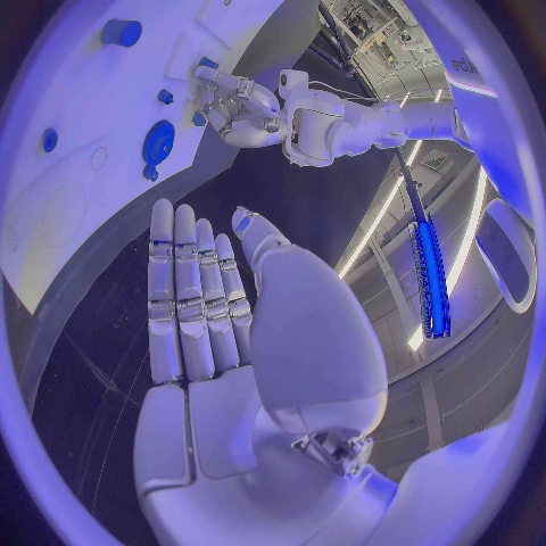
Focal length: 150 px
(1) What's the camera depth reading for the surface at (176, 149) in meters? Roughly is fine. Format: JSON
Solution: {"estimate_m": 0.24}
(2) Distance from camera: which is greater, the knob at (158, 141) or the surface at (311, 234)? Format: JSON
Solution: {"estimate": "surface at (311, 234)"}
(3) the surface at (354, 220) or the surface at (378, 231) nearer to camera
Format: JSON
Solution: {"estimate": "surface at (354, 220)"}
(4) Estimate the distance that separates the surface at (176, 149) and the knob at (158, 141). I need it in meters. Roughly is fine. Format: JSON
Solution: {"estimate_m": 0.09}
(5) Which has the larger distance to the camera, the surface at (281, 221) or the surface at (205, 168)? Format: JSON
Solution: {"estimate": "surface at (281, 221)"}
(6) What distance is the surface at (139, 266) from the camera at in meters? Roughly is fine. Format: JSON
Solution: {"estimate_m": 0.61}
